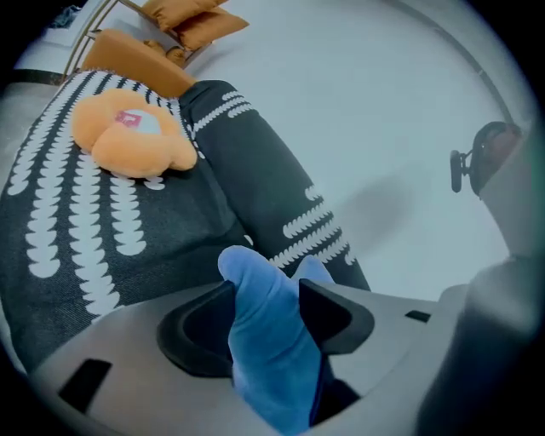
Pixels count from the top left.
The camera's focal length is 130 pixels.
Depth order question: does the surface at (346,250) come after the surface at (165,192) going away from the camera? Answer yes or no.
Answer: yes
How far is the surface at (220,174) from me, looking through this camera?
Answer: Looks like 442 mm.
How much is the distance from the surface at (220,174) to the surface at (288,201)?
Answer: 268 mm
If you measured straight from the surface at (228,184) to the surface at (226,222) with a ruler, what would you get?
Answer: Roughly 151 mm.
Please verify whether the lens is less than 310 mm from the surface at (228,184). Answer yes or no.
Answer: no
